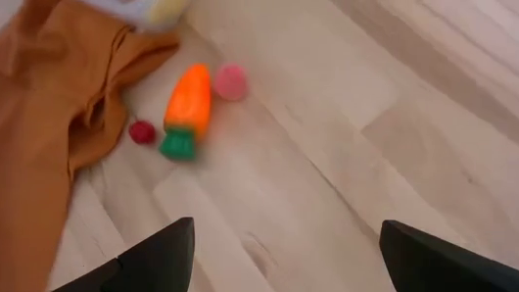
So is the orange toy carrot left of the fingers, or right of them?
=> left
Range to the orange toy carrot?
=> 27 cm
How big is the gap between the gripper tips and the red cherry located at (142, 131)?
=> 23 cm
